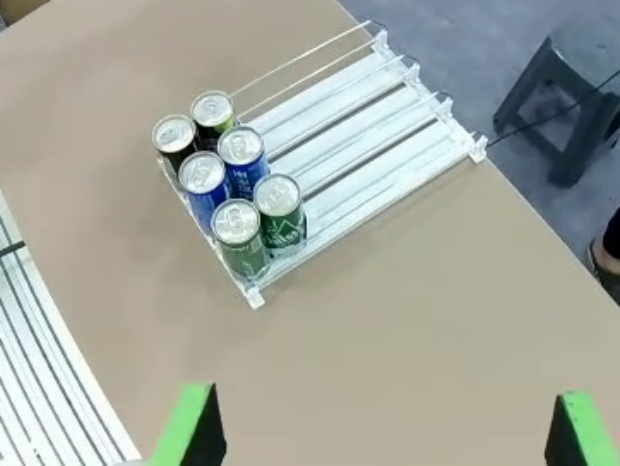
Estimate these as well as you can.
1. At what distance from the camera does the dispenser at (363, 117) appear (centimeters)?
That's 85.1 cm.
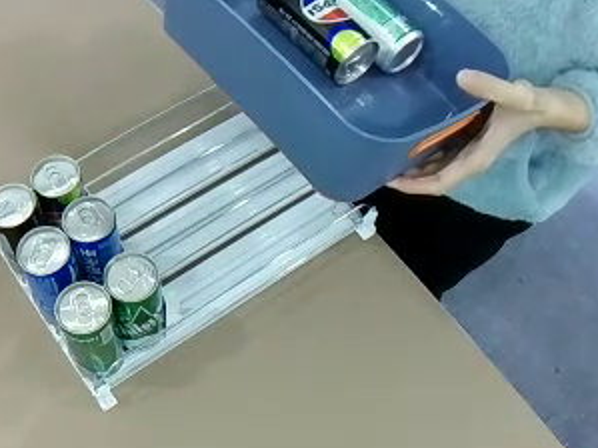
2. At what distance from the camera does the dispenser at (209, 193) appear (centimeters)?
That's 85.5 cm.
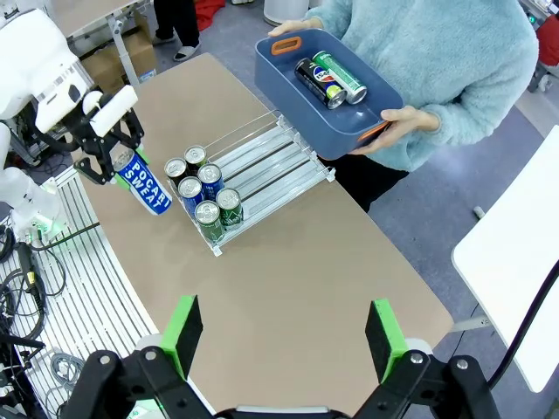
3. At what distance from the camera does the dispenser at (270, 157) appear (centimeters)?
That's 85.5 cm.
